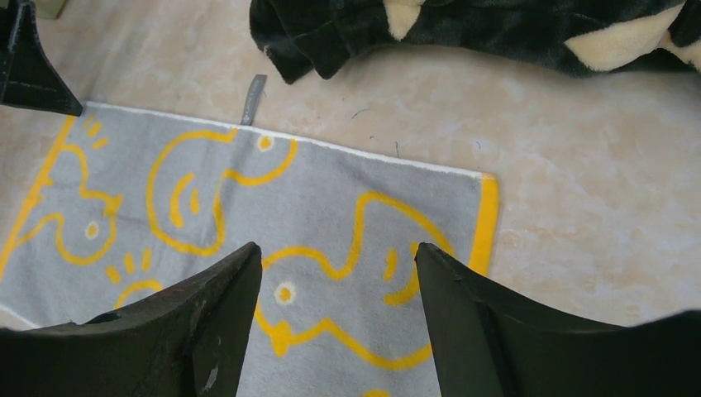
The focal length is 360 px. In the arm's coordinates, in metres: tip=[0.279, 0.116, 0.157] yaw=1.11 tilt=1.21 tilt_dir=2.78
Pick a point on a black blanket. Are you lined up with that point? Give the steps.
Black blanket: at (585, 37)
Going straight down, the gripper lands at: (388, 284)
Offset right in the picture ≈ 0.143 m
Offset up in the picture ≈ 0.144 m
Picture right, in the arm's axes = (cos(yaw), sin(yaw)) = (cos(1.11), sin(1.11)) = (0.445, 0.896)
Picture up, in the arm's axes = (-sin(yaw), cos(yaw)) = (-0.896, 0.445)
Move = offset right × picture right + offset up × picture up = 0.143 × (0.445, 0.896) + 0.144 × (-0.896, 0.445) = (-0.065, 0.192) m
Goal = tip + move = (0.279, 0.116) + (-0.065, 0.192) = (0.214, 0.308) m
Distance to move = √((-0.065)² + 0.192²) = 0.203 m
Lined up (within 0.02 m)? 0.203 ≥ 0.02, so no
